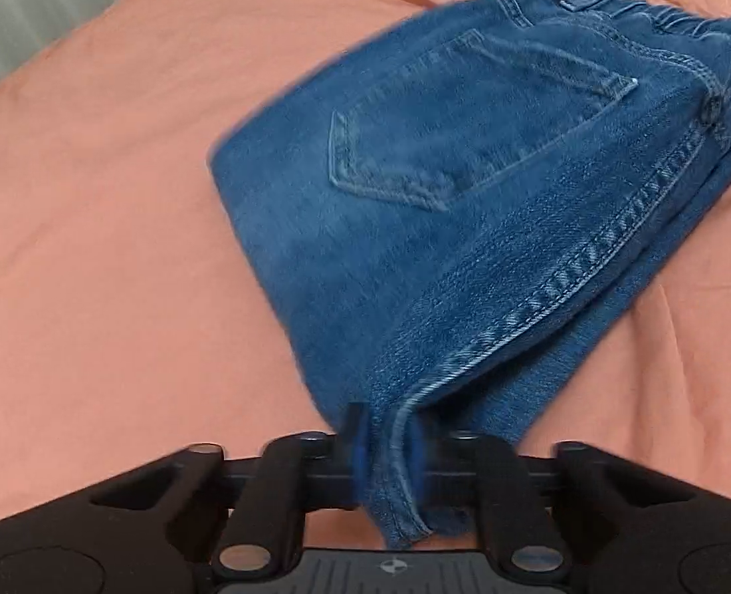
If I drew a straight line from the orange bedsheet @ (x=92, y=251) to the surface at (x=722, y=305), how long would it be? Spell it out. forty-one centimetres
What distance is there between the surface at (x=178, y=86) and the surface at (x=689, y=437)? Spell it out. fifty-three centimetres
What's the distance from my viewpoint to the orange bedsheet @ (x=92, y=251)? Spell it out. thirty-four centimetres
